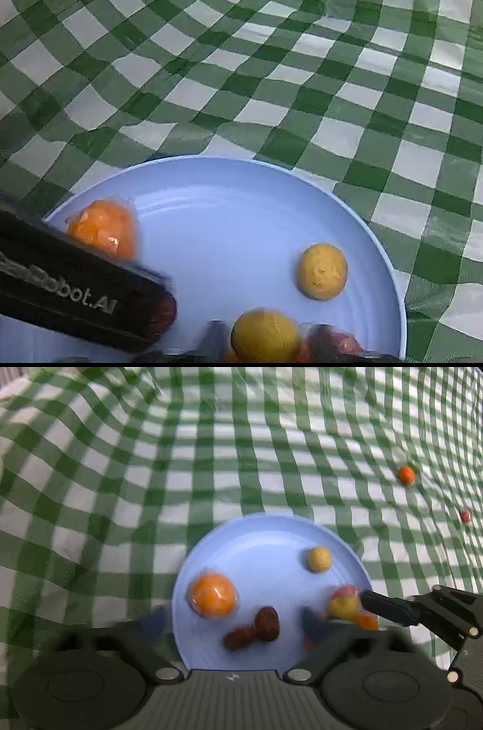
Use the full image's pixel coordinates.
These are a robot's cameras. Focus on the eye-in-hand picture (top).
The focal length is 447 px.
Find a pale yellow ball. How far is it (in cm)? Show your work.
Position in the image: (322, 272)
Endpoints: (322, 243), (322, 300)
Size in the image = 300 - 243 = 57 px
Physical size ≈ 2.9 cm
Depth = focal length · physical size / size in the image = 447 · 2.9 / 57 = 22.7 cm
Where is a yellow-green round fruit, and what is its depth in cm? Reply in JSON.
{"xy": [265, 340], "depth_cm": 13.5}
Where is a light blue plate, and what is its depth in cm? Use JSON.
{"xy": [227, 200], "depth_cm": 25.7}
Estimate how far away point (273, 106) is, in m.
0.333
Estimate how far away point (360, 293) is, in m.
0.217
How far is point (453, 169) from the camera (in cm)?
29.3
